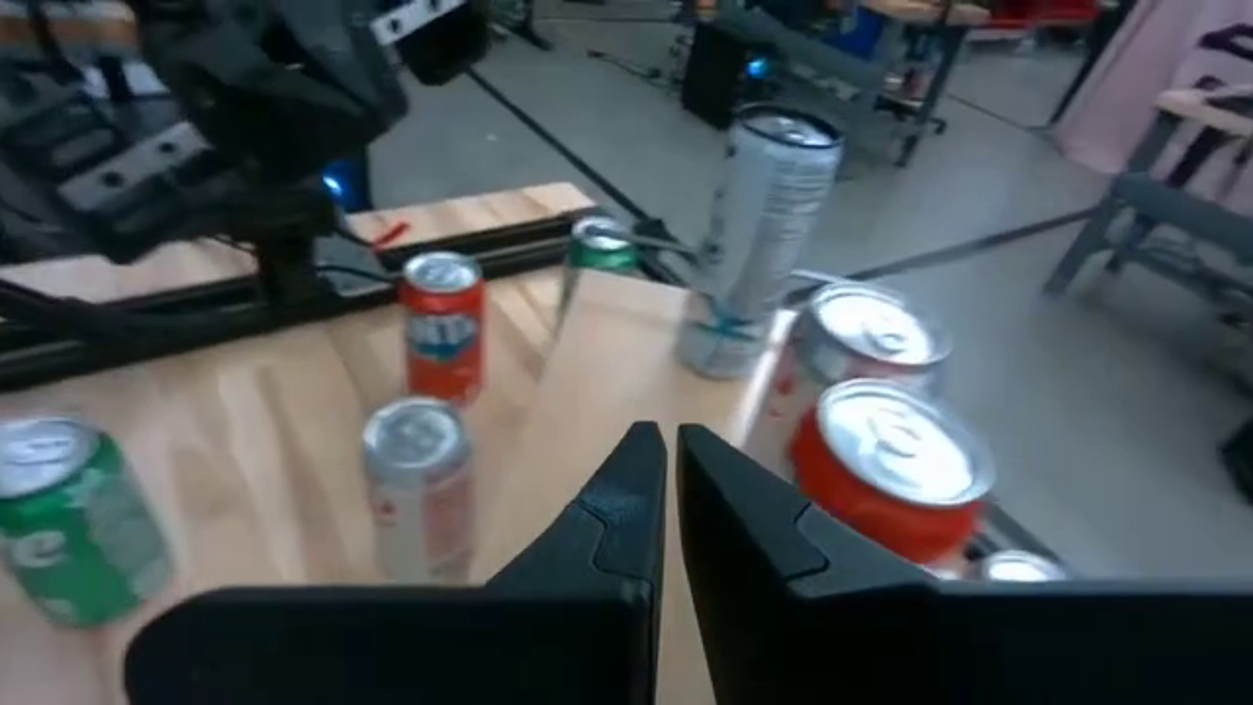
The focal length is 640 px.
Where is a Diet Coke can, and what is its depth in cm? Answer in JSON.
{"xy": [416, 429], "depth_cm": 36.5}
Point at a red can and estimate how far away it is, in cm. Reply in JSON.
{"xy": [441, 286], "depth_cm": 47.6}
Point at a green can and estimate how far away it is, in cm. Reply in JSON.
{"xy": [85, 551], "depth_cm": 32.9}
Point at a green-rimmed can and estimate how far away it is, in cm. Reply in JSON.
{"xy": [602, 253], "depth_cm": 55.2}
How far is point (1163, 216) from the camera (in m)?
2.306
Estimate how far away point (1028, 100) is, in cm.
458.1
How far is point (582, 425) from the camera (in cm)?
35.5
